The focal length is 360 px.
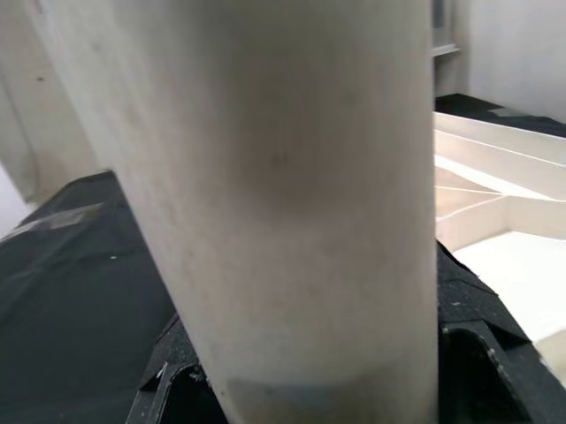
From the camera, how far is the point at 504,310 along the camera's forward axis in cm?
6.2

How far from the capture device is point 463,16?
80.2 centimetres

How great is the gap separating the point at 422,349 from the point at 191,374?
0.038 m

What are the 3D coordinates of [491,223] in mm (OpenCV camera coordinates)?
(164, 12, 286)

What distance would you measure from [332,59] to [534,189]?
0.341 metres

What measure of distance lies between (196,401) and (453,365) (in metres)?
0.044

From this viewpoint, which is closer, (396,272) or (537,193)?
(396,272)

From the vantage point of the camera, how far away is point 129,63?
0.142 ft

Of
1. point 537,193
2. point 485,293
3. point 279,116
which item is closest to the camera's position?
point 279,116

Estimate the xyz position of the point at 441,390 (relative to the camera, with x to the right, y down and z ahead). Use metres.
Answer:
(0.027, 0.032, 0.063)

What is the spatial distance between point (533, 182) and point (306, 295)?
338 millimetres

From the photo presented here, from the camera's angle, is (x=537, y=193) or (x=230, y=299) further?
(x=537, y=193)

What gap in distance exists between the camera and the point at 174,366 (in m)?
0.061

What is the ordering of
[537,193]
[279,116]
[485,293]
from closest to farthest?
[279,116]
[485,293]
[537,193]

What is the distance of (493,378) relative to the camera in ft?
0.181

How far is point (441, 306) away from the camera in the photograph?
6.3 centimetres

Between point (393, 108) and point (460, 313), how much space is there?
0.123ft

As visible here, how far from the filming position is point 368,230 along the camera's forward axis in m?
0.051

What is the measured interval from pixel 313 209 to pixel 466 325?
3.4cm

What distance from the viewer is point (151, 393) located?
60 mm

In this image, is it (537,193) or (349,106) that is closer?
(349,106)

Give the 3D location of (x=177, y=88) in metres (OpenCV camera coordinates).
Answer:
(-0.013, -0.015, 0.043)

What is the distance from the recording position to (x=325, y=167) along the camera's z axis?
0.159ft
